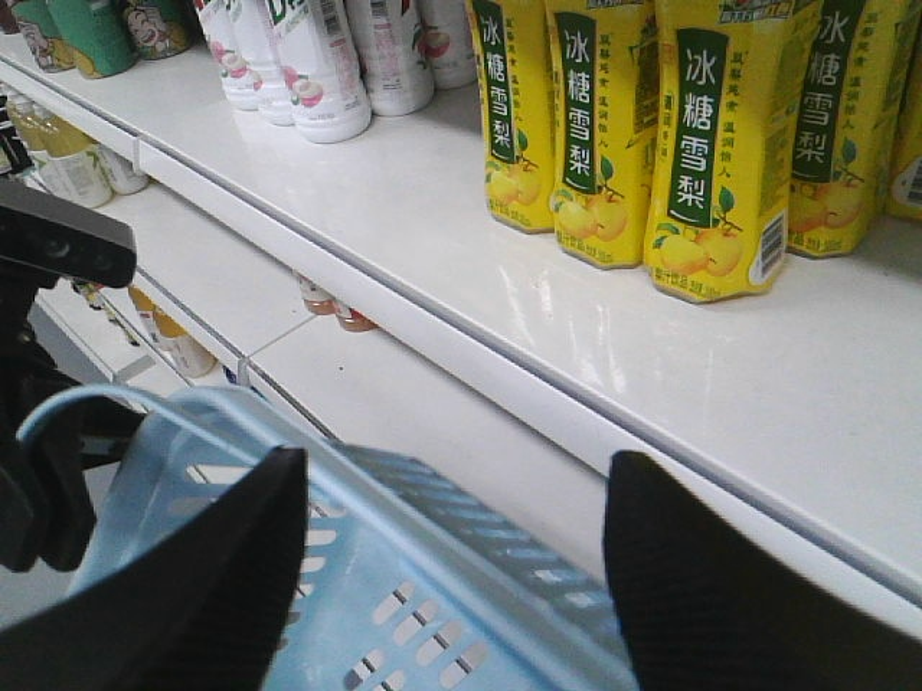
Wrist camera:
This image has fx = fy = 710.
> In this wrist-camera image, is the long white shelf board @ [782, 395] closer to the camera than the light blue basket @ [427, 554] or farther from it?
farther
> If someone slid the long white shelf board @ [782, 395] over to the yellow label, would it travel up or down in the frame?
up
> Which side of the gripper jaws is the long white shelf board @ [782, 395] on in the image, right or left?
right
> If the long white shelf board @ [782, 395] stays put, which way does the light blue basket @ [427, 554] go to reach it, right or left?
right
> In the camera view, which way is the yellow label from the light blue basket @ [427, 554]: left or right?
right
